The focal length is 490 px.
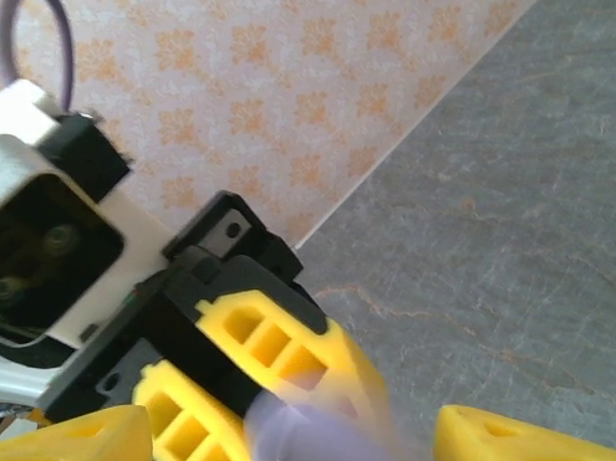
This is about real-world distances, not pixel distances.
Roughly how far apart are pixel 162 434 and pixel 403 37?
67.5cm

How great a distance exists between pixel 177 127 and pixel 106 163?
1.755ft

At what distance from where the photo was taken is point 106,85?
0.591 metres

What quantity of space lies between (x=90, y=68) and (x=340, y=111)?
1.104 feet

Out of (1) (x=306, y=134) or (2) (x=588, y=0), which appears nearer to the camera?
(2) (x=588, y=0)

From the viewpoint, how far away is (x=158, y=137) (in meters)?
0.641

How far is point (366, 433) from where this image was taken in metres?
0.100

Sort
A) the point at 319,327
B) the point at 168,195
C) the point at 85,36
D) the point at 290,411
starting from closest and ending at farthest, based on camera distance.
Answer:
the point at 290,411 → the point at 319,327 → the point at 85,36 → the point at 168,195

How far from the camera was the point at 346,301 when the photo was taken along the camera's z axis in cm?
56.9

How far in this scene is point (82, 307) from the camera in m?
0.157

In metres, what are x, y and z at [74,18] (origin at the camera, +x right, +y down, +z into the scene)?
(-0.268, -0.243, 0.549)

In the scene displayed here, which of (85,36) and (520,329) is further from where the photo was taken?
(85,36)

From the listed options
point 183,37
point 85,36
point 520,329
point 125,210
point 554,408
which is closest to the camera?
point 125,210

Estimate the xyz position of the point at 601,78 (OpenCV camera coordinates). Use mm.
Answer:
(294, -152, 499)

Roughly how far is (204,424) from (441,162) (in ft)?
1.711

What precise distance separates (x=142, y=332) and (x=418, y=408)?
0.340 m

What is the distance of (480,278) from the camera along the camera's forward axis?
0.463 meters

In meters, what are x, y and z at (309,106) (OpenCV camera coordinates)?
(0.001, -0.175, 0.692)

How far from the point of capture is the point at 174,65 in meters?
0.609

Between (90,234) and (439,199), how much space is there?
0.480 meters

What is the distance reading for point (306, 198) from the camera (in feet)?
2.485

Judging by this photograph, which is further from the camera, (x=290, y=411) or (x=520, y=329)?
(x=520, y=329)

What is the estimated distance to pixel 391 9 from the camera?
26.29 inches
